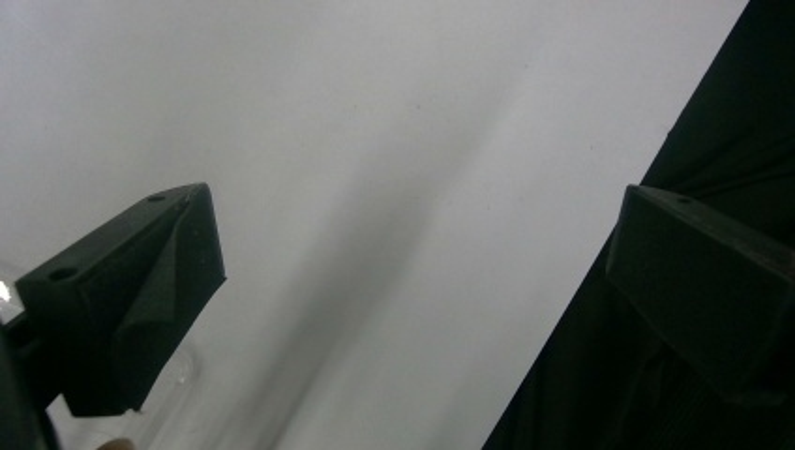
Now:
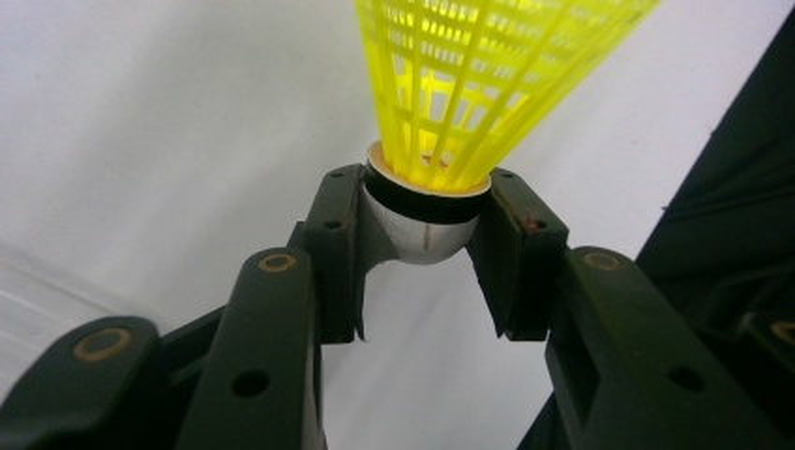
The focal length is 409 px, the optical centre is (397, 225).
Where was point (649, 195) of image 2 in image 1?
[613, 182]
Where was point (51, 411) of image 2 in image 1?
on the gripper
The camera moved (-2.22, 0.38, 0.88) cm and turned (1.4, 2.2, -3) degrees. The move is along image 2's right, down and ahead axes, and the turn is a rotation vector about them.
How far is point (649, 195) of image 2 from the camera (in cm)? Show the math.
Same point in image 1: (613, 182)
Lens distortion: small
With the camera's turn undone = (613, 182) rotated by (-1.4, -2.2, 3) degrees = (595, 204)
Disparity in x = 595 - 649 = -54 px
Pixels from centre = 595 - 397 = 198 px
Depth = (focal length * move right - pixels from centre * move ahead) / disparity = (409 * (-2.22) - 198 * 0.88) / (-54) = (-907.98 - 174.24) / (-54) = -1082.22 / (-54) = 20.0 cm
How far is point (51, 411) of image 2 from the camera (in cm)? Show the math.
Same point in image 1: it moves with the camera, so can't triangulate
Depth by eye ≈ 4.6 cm
